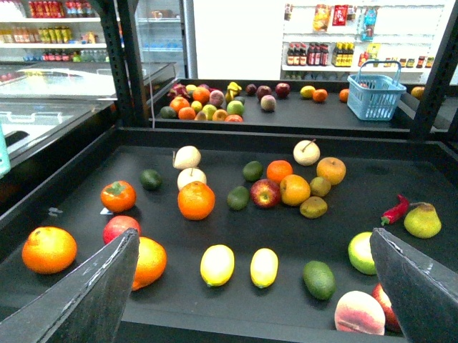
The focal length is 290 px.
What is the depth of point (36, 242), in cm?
54.8
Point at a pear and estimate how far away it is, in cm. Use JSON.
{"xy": [422, 221], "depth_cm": 64.6}
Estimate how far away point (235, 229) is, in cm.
70.3
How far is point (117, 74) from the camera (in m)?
1.02
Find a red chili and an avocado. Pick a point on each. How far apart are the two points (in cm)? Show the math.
Red chili: at (395, 210), depth: about 72.2 cm
Avocado: at (318, 279), depth: about 52.3 cm
Offset in the image plane: about 27.8 cm
Depth offset = 72.2 - 52.3 = 19.9 cm
Straight-line distance = sqrt(offset in the image plane^2 + depth offset^2) = sqrt(27.8^2 + 19.9^2) = 34.2 cm
